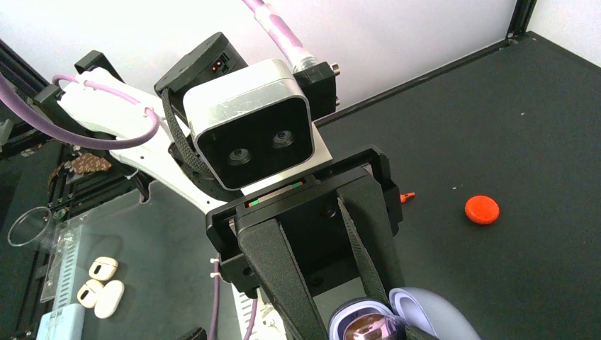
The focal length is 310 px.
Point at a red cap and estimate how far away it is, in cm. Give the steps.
Position in the image: (482, 210)
Edge pixels: (482, 195), (482, 224)
Apparent span = 224 - 195 = 29 px
Physical span ≈ 4.9 cm
Distance = focal length · physical span / apparent span = 310 · 4.9 / 29 = 52.4 cm
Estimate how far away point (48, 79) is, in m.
0.554
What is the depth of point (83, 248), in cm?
69.3
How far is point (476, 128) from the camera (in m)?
0.620
